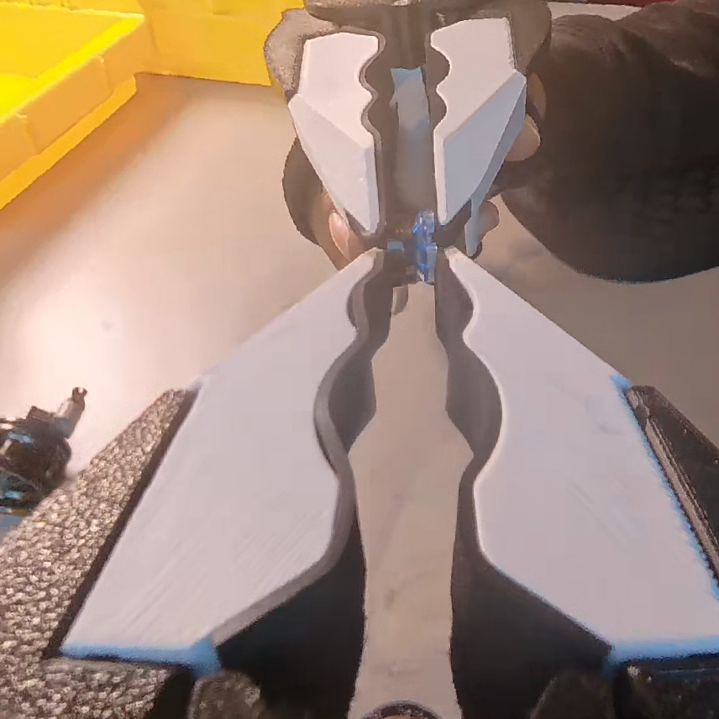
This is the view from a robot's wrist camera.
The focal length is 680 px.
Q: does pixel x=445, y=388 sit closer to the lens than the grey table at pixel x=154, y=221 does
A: yes
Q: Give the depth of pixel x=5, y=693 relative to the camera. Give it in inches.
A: around 2.5 inches
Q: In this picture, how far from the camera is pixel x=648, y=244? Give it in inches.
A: around 12.6 inches
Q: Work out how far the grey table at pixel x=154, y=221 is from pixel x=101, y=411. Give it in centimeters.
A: around 13.2 centimeters
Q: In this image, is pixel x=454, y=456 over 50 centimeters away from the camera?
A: no
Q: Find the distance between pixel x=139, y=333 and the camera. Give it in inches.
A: around 12.3 inches
